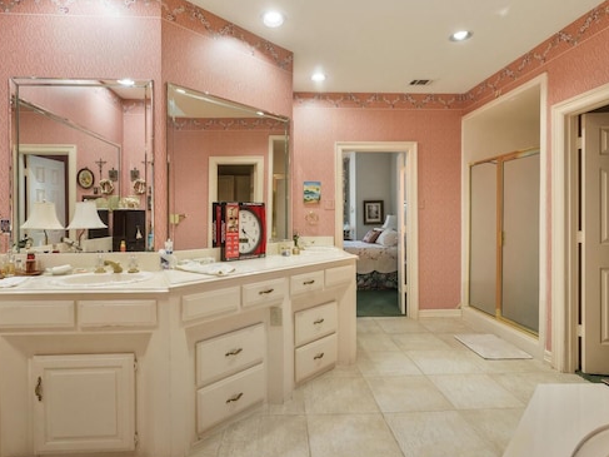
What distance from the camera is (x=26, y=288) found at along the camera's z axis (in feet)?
4.90

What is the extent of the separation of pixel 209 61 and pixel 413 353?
9.12 feet

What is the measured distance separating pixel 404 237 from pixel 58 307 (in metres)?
3.40

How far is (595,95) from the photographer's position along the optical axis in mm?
2297

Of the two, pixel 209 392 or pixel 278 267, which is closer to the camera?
pixel 209 392

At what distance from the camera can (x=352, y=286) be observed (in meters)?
2.73

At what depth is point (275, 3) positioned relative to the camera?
2.17 m

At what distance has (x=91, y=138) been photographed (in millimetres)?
2027

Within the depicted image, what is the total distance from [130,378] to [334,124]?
120 inches

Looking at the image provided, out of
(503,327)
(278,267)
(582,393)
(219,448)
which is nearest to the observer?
(582,393)

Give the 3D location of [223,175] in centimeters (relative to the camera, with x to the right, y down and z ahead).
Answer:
(-58, -38, 243)

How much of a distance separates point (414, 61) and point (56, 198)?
2.96 m

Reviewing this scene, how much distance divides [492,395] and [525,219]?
1683 mm

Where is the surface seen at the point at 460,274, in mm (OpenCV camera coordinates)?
(1743, 510, 3941)

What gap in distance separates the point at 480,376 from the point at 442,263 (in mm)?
1511

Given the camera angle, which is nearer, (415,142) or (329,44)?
(329,44)

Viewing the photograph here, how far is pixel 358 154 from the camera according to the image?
763cm

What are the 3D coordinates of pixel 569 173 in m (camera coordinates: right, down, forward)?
(1.95, -0.41, 2.59)

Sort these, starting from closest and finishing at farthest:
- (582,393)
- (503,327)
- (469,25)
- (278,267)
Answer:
1. (582,393)
2. (278,267)
3. (469,25)
4. (503,327)

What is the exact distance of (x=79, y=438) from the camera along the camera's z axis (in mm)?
1549

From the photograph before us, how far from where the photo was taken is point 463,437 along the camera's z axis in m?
1.89

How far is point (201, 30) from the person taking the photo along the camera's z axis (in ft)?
7.36

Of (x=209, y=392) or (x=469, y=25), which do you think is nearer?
(x=209, y=392)
